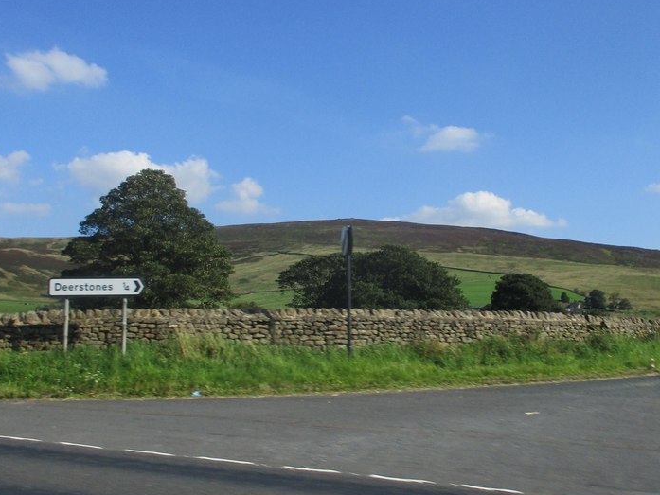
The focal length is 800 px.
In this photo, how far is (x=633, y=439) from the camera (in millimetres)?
8483

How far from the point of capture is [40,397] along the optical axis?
42.0 feet

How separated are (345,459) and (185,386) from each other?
258 inches

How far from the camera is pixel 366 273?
4870 cm

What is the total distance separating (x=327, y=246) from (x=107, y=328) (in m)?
57.9

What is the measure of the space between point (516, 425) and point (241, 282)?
52334mm

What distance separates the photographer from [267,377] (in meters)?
14.2

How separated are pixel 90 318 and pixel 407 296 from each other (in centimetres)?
3079

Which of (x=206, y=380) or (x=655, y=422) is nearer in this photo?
(x=655, y=422)

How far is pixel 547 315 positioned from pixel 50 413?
49.6 feet

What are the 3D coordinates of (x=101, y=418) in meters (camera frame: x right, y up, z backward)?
(-2.86, -2.16, -10.19)

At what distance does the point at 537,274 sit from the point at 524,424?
61.1m

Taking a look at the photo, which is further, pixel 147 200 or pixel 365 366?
pixel 147 200

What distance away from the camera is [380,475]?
6.69 m

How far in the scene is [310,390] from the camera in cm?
1342

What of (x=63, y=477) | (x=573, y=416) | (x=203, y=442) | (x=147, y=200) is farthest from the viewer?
(x=147, y=200)

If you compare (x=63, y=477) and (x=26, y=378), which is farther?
(x=26, y=378)

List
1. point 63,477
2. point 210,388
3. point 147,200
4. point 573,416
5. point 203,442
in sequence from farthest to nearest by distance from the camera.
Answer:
point 147,200, point 210,388, point 573,416, point 203,442, point 63,477

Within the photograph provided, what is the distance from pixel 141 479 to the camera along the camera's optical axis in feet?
21.5

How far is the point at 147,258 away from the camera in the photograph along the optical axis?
39944 mm

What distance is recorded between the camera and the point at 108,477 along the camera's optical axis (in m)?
6.64

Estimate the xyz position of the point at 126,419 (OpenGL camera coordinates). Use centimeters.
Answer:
(-253, -215, -1010)

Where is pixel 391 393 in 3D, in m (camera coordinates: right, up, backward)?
(1.01, -2.39, -13.00)
